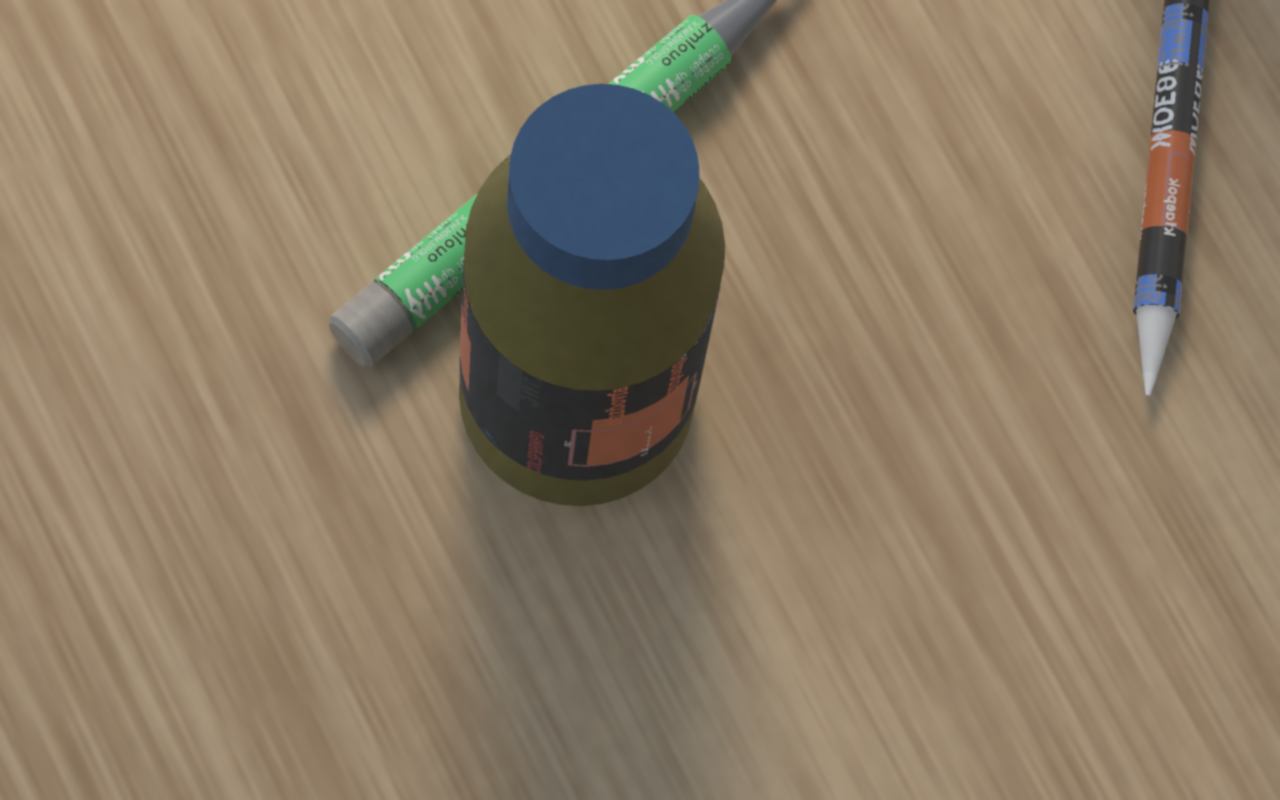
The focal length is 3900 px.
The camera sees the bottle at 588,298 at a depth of 0.62 metres.
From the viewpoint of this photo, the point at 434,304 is 0.71 metres away.
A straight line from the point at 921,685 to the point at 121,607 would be 0.14 metres long.
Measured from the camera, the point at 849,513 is 0.71 metres away.
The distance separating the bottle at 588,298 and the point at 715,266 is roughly 0.03 metres.
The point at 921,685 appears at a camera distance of 0.70 metres.
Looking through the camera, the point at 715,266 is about 0.64 metres away.
